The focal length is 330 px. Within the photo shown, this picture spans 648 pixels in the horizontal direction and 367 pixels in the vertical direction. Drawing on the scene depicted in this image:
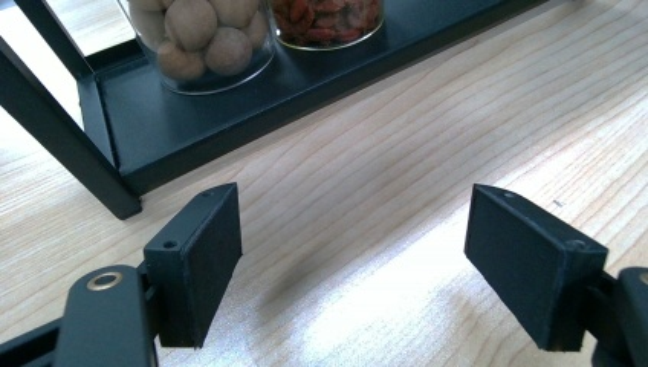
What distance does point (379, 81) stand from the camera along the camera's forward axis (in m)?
0.193

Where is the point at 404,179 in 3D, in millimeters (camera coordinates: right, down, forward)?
(37, -2, 153)

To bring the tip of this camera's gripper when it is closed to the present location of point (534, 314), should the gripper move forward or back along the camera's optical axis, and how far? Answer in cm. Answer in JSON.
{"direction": "back", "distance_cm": 3.8}

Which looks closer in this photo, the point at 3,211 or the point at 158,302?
the point at 158,302

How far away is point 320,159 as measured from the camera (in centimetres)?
16.4

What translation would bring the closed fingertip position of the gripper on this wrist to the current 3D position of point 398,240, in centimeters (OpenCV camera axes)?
(2.1, 1.6, 2.2)

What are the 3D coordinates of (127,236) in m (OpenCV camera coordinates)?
(-0.088, 0.024, 0.148)

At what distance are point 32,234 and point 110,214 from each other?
1.43 inches

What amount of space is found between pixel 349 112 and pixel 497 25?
0.119 m

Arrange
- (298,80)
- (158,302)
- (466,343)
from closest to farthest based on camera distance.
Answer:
(158,302)
(466,343)
(298,80)

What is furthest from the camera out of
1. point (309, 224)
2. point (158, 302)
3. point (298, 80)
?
point (298, 80)

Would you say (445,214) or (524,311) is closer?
(524,311)

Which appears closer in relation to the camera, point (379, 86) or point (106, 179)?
point (106, 179)

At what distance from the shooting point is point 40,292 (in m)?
0.137

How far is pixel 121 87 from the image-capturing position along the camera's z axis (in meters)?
0.189

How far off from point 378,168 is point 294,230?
0.161ft

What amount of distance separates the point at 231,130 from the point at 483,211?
11.5cm

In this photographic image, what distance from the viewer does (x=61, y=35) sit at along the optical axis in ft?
0.569

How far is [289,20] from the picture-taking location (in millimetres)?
190

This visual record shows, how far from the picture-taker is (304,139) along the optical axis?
0.566ft

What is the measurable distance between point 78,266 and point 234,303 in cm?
7.3

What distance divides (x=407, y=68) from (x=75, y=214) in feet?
0.632

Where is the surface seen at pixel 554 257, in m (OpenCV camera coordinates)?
(0.048, 0.016, 0.069)

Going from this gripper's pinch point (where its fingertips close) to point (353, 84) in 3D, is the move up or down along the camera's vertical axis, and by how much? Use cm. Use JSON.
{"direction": "up", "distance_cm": 6.1}

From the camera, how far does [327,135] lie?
173 millimetres

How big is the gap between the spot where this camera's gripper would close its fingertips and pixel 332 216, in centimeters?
3.3

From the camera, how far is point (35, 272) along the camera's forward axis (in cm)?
14.2
